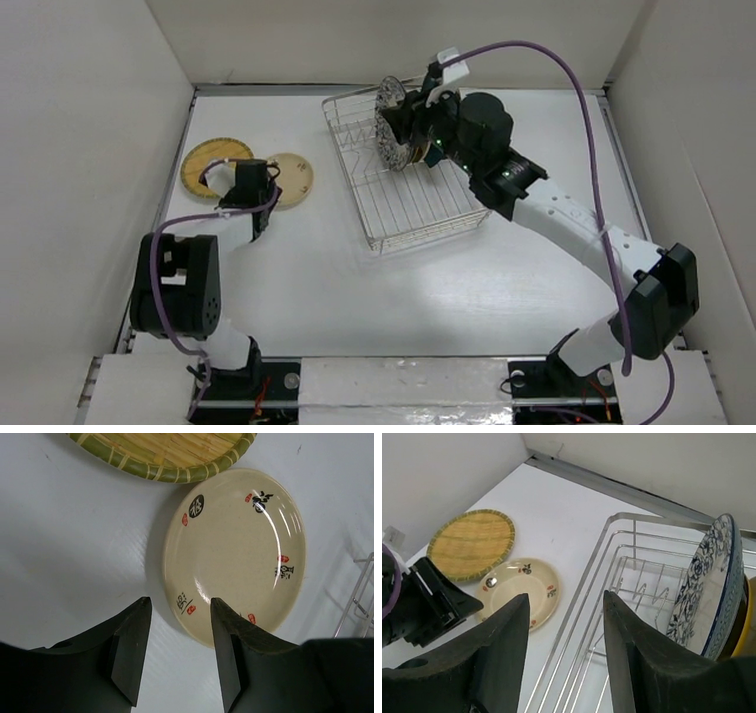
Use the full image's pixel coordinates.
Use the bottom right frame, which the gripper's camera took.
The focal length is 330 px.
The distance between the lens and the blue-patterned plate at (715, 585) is 352 mm.
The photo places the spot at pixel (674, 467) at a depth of 565 mm.
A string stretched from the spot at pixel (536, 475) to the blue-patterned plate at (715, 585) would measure 518 mm.
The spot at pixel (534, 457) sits 804 mm from the camera.
